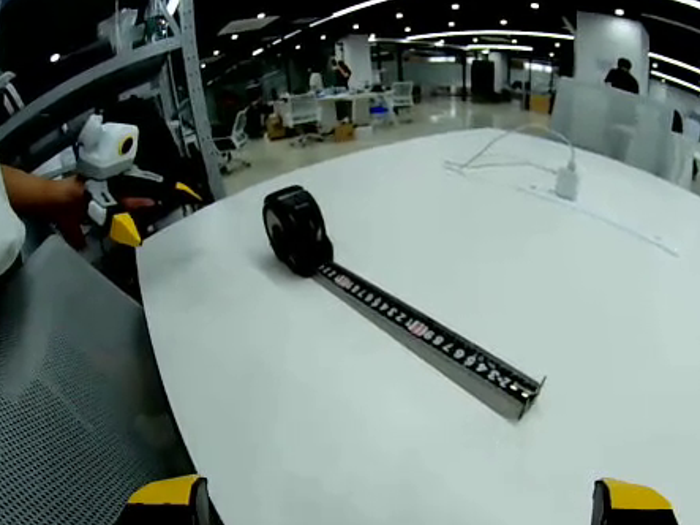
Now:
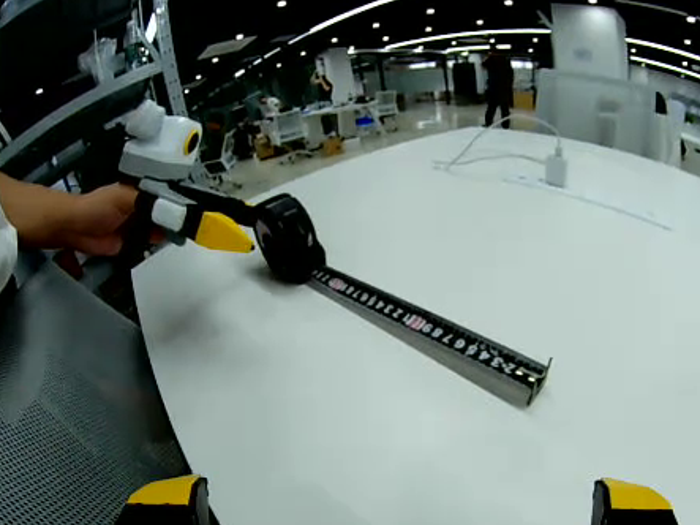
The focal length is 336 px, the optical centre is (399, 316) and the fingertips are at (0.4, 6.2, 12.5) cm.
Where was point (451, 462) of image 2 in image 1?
[442, 468]
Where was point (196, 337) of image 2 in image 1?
[200, 324]
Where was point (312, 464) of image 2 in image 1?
[308, 458]
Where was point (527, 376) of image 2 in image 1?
[521, 392]
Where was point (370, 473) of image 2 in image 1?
[364, 473]
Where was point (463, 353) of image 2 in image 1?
[462, 363]
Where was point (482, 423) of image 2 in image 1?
[474, 433]
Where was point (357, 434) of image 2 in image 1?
[354, 433]
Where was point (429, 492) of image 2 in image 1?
[419, 495]
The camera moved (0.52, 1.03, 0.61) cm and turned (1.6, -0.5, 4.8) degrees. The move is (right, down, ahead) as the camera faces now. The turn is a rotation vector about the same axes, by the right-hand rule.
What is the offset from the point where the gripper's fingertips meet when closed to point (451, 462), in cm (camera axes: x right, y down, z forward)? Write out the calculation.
In image 1: (442, 468)
Lens distortion: too large to triangulate
Estimated depth ≈ 16.5 cm
Right of the camera ≈ 2.7 cm
Down from the camera ≈ 7.8 cm
From the fingertips = (right, down, depth) - fingertips = (2.7, 7.8, 16.5) - (0.4, 6.2, 12.5) = (2.3, 1.6, 4.0) cm
Would the fingertips close on that exact spot? no
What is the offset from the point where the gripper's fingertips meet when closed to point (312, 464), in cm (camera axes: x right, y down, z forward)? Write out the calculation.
In image 1: (308, 458)
Lens distortion: too large to triangulate
Estimated depth ≈ 17.4 cm
Right of the camera ≈ -5.0 cm
Down from the camera ≈ 8.4 cm
From the fingertips = (right, down, depth) - fingertips = (-5.0, 8.4, 17.4) - (0.4, 6.2, 12.5) = (-5.4, 2.2, 4.9) cm
Would the fingertips close on that exact spot? no
